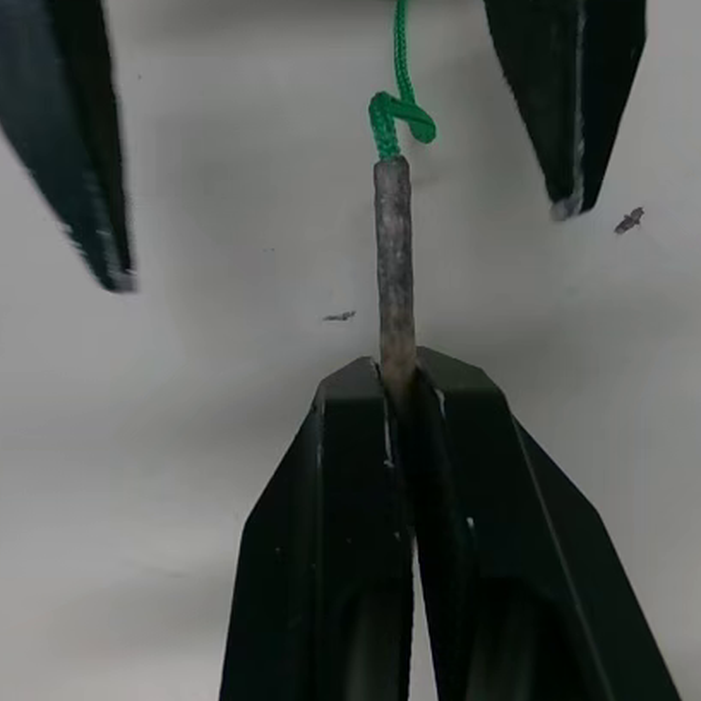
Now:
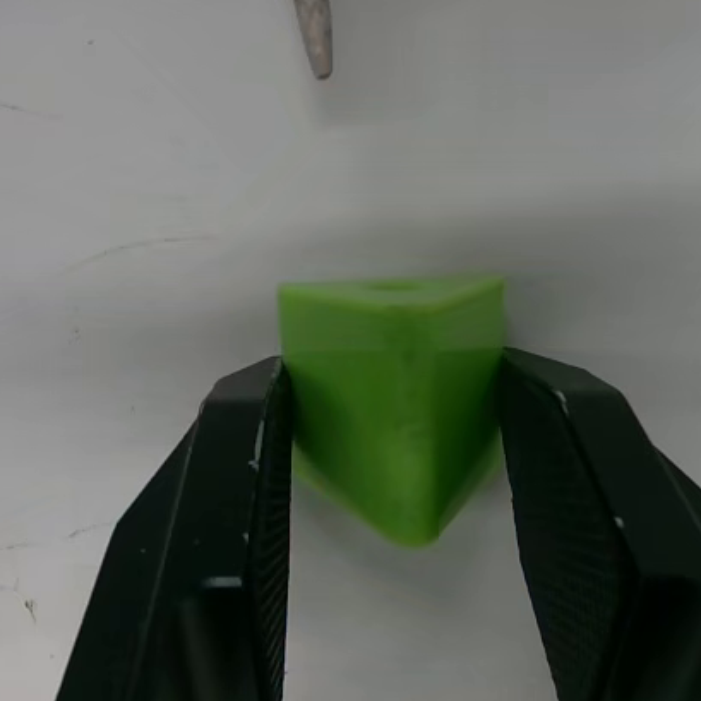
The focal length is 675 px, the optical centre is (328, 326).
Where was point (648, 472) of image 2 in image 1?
on the gripper
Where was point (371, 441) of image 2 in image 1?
out of view
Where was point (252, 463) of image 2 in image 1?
on the gripper
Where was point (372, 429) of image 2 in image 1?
out of view
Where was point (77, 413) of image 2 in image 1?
out of view
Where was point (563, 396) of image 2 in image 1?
on the gripper
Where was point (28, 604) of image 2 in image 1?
out of view
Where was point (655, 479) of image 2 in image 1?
on the gripper
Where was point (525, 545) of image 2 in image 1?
on the gripper
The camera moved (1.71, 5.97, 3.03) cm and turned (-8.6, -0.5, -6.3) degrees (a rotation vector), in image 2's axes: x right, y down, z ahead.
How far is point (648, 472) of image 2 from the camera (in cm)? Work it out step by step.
Match in image 1: it moves with the camera, so can't triangulate
Depth by eye: about 6.5 cm
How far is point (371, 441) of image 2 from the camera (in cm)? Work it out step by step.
Match in image 1: out of view, so can't triangulate
Depth by eye: about 8.1 cm
